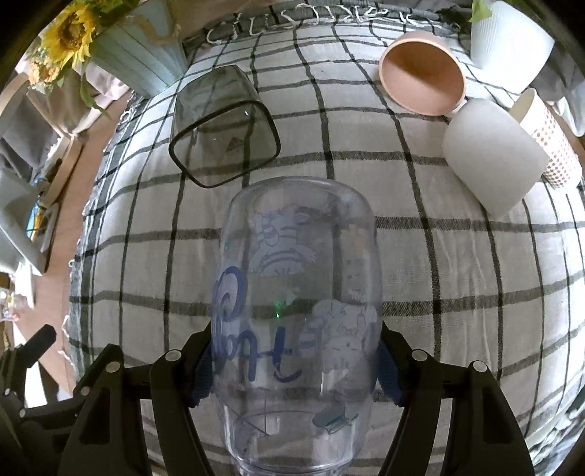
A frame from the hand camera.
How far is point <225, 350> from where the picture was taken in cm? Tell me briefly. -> Roughly 6.8 cm.
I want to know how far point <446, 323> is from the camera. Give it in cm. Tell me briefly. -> The camera is 10.7 cm from point <446, 323>.
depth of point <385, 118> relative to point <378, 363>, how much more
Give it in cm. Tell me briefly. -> It's 7.3 cm deeper.
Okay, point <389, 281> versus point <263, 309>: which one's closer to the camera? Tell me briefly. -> The closer one is point <263, 309>.
